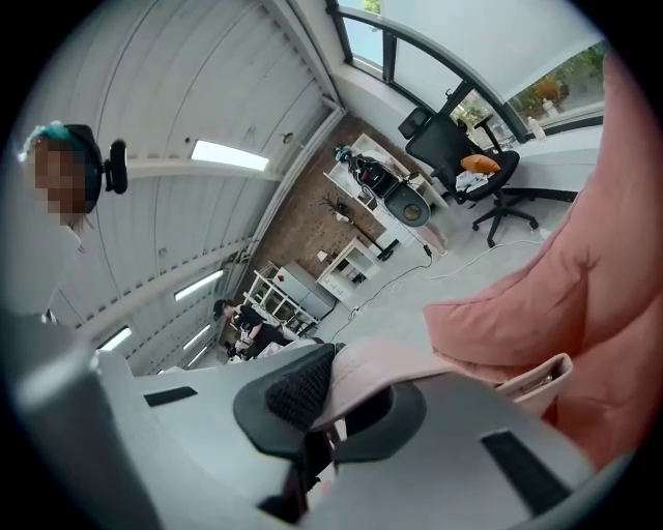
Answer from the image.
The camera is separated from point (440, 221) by 2.40 m.
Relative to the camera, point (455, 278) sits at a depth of 1.30 m.
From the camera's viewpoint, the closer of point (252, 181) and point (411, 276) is point (411, 276).
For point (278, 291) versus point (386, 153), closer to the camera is point (386, 153).
